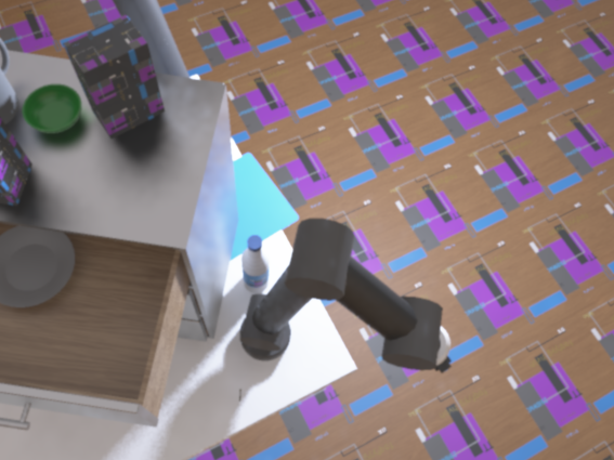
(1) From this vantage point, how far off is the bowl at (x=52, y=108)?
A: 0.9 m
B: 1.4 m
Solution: A
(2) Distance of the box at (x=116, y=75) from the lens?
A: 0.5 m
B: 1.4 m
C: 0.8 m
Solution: C
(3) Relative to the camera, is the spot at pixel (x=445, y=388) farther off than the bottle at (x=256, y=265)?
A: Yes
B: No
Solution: A
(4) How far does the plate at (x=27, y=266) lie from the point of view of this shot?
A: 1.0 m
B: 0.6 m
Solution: A
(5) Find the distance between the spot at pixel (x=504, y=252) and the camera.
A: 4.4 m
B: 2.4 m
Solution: B
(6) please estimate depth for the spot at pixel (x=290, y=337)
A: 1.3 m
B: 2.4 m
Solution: A
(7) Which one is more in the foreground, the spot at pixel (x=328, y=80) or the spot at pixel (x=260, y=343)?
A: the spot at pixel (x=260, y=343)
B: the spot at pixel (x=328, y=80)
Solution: A
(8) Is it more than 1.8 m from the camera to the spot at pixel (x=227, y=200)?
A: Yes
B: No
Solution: B
